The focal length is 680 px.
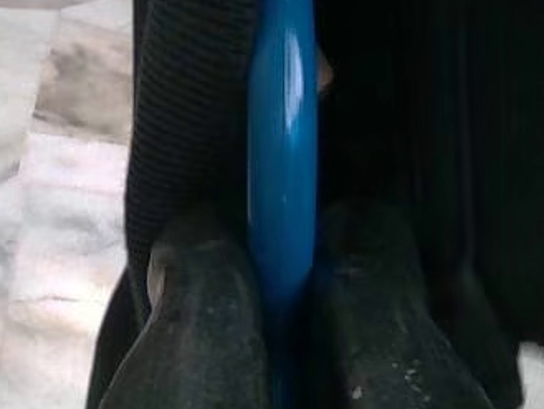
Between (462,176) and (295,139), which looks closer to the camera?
(295,139)

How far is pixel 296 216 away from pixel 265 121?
0.012 m

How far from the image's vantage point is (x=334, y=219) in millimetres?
93

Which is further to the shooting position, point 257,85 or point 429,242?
point 429,242

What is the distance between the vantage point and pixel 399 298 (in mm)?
73

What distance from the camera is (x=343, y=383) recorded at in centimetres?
6.2

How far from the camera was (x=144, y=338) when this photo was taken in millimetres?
67

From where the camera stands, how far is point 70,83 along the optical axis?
1.266 m

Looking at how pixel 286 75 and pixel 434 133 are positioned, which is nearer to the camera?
pixel 286 75

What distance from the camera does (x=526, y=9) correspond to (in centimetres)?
9.1

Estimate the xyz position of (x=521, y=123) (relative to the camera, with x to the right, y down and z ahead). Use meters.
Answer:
(0.035, -0.011, 0.096)

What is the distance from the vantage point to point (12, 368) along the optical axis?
34.29 inches

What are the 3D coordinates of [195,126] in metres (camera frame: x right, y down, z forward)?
(-0.010, -0.010, 0.090)

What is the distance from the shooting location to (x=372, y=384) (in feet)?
0.199

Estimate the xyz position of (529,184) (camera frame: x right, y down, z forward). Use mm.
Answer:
(37, -3, 98)

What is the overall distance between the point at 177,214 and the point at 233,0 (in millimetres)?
31

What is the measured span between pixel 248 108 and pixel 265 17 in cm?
1.1

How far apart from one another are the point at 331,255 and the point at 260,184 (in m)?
0.012

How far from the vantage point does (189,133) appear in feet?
0.298

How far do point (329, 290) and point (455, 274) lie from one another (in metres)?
0.039
